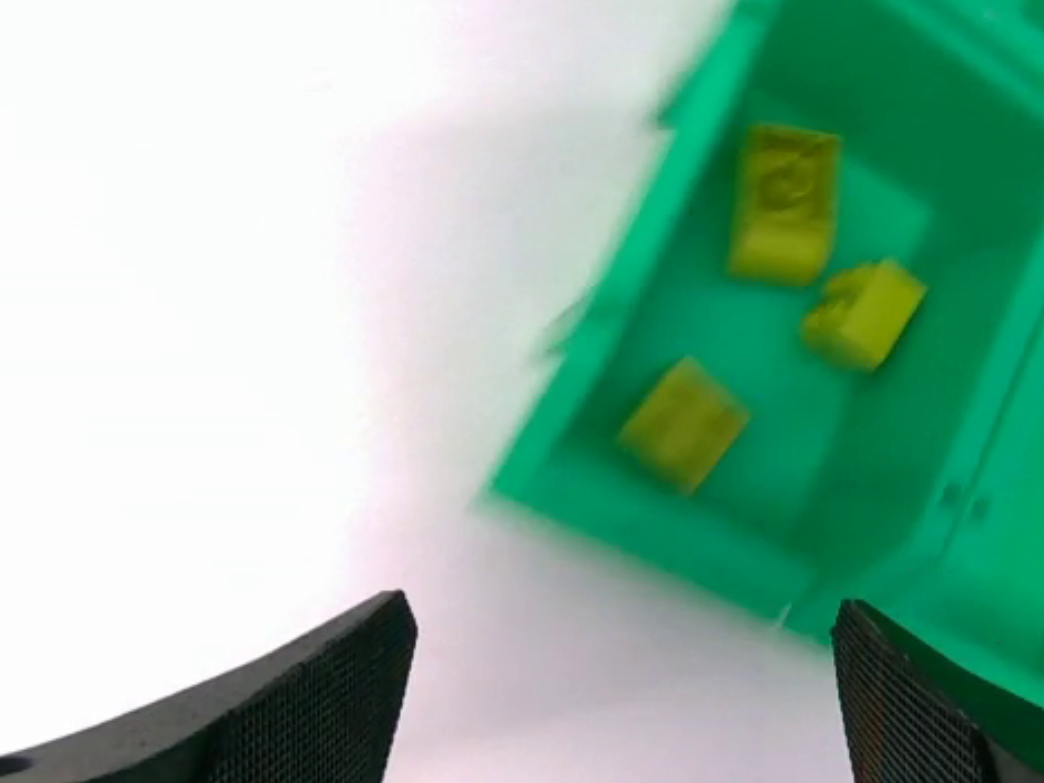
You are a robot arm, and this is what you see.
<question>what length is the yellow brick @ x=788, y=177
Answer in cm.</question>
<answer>~4.9cm</answer>
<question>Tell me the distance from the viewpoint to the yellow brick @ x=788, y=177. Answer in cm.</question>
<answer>~29.2cm</answer>
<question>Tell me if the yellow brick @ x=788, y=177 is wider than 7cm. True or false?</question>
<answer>false</answer>
